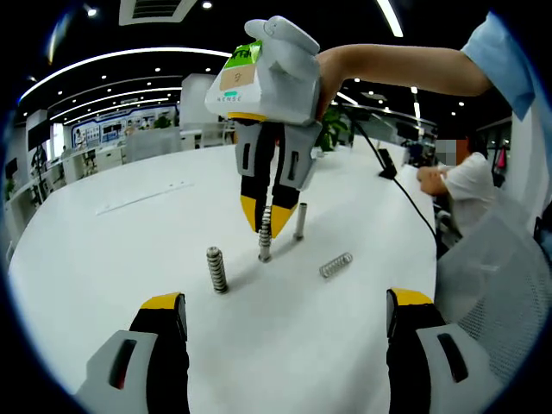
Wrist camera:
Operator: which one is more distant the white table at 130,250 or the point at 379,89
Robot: point at 379,89
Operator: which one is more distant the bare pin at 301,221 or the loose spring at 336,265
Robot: bare pin
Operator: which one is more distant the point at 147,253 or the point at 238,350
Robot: point at 147,253
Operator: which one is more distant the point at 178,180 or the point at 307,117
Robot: point at 178,180
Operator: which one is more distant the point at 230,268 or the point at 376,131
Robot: point at 376,131
